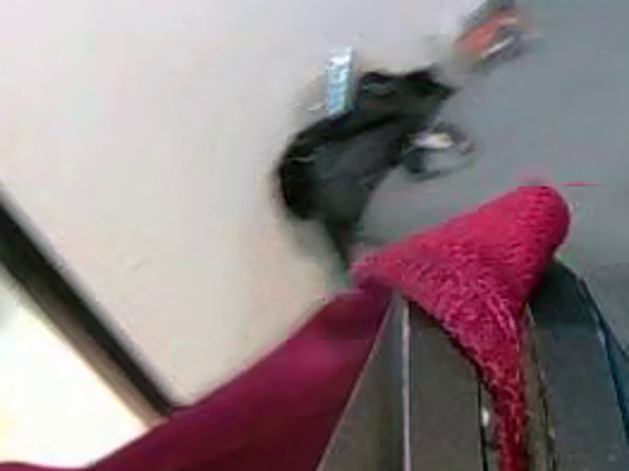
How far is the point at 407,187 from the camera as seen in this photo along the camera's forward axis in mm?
1162

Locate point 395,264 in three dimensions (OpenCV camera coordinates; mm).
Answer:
(8, 3, 91)

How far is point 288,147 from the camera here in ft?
4.28

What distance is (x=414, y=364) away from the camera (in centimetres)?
8.1

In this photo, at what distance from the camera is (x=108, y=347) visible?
1.24m

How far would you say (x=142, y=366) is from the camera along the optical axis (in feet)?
4.13

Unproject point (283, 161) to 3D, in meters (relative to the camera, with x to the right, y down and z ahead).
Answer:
(-0.040, -0.101, 1.299)

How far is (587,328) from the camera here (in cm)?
8.5

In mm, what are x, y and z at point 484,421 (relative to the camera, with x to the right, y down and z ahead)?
(14, 15, 78)

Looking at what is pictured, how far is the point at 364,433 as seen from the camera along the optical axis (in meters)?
0.08

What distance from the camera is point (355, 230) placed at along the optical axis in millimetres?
1197

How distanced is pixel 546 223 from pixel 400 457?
33 mm

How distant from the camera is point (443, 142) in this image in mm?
1165
